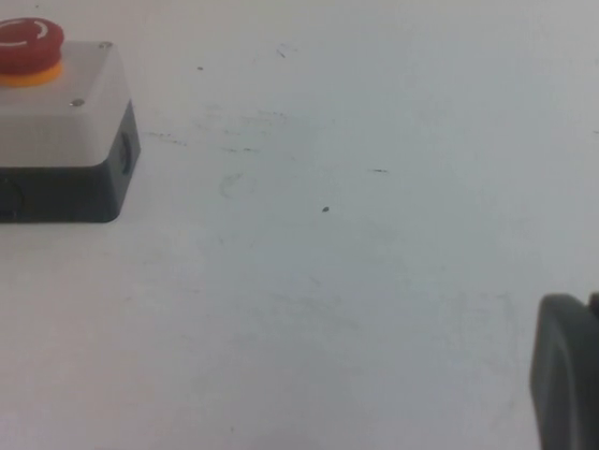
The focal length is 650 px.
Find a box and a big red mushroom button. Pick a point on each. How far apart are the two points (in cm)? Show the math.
Box: at (64, 132), depth ≈ 30.5 cm
Big red mushroom button: at (27, 43), depth ≈ 30.2 cm
Offset across the image ≈ 4.4 cm
Depth offset = 30.5 − 30.2 = 0.3 cm
Total distance = √(offset across the image² + depth offset²) = √(4.4² + 0.3²) = 4.4 cm
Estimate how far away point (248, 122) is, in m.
0.419
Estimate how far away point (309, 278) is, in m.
0.312
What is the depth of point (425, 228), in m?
0.343
